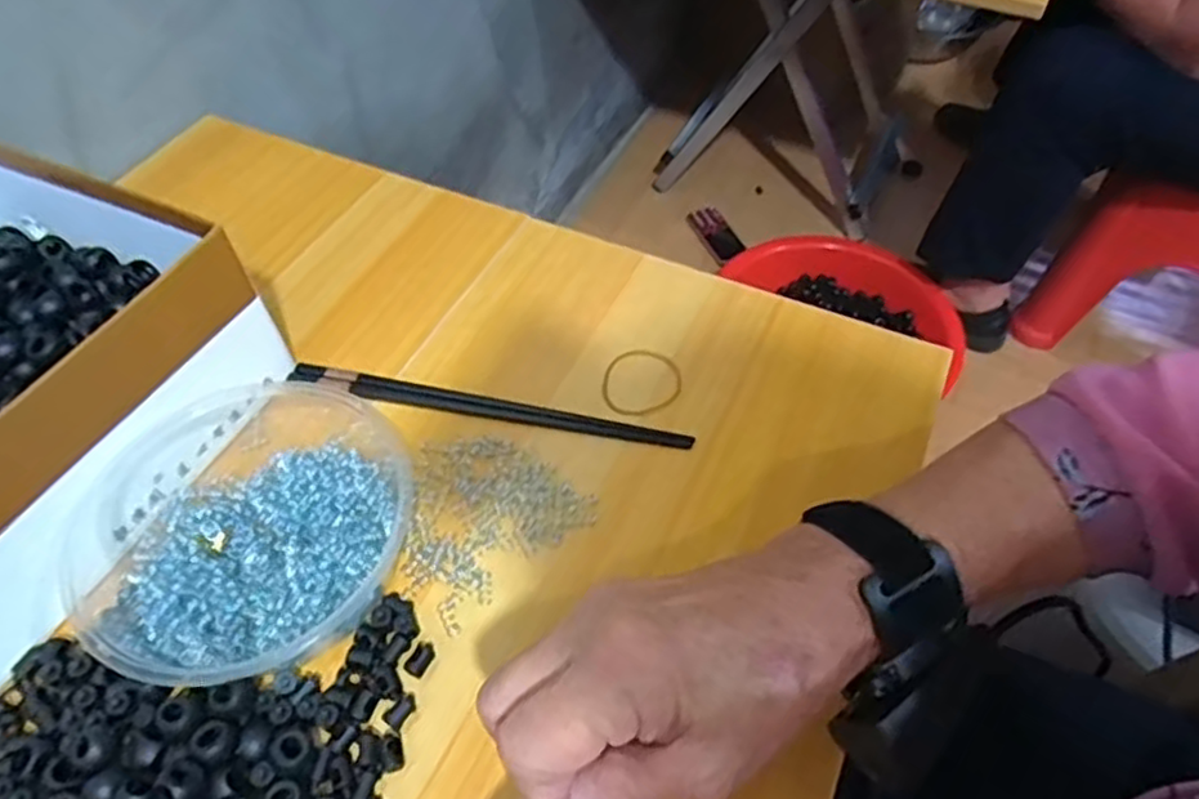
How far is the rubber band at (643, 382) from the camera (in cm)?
46.2
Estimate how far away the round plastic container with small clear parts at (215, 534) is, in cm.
37.6
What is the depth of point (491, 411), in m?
0.443
